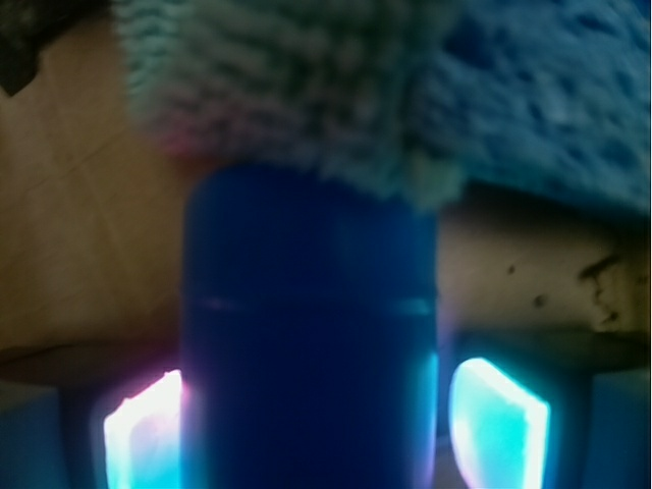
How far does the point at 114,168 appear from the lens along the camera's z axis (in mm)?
69

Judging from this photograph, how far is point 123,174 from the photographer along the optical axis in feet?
0.227

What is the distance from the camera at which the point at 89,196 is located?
69 mm
